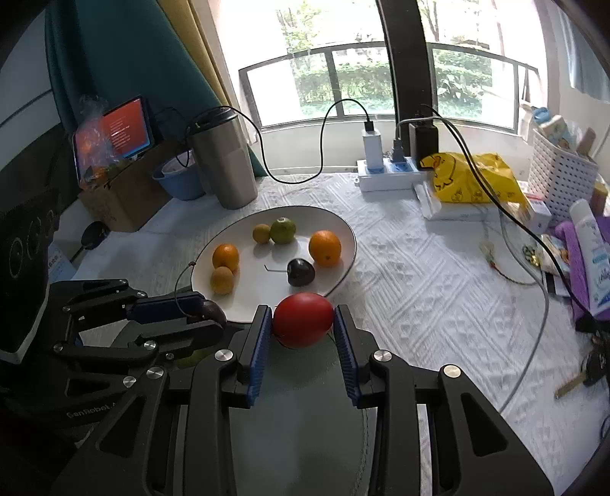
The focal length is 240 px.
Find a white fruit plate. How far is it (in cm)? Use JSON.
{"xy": [261, 277], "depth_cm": 24.9}
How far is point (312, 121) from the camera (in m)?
1.75
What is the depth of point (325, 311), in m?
0.12
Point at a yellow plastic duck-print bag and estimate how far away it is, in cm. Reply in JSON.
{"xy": [454, 183], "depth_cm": 22.6}
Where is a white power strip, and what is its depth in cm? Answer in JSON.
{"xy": [401, 176], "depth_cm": 31.9}
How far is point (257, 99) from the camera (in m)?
1.72
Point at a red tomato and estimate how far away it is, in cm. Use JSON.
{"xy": [304, 317], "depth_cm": 11.3}
